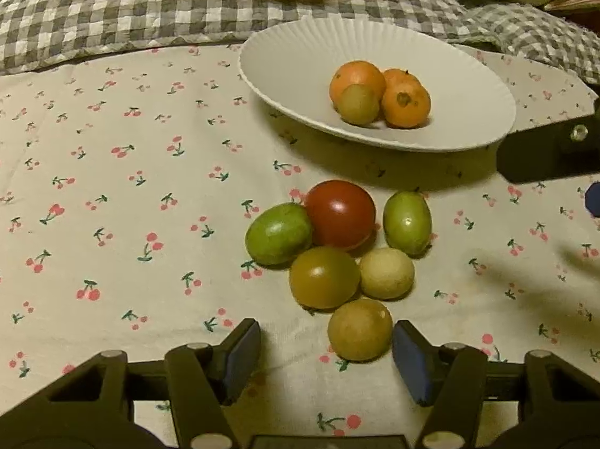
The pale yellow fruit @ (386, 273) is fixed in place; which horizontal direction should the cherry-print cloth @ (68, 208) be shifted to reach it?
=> right
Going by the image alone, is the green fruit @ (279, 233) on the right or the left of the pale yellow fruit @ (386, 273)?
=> left
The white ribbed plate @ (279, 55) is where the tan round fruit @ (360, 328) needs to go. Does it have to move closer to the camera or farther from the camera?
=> farther
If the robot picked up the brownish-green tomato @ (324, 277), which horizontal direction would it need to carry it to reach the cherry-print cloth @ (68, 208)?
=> left
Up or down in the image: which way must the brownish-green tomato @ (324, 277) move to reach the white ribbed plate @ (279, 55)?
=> up
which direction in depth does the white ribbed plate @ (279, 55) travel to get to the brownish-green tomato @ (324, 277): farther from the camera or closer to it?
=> closer
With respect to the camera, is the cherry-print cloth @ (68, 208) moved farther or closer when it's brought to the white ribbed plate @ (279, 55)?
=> farther
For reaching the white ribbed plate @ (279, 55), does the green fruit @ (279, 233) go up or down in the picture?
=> up
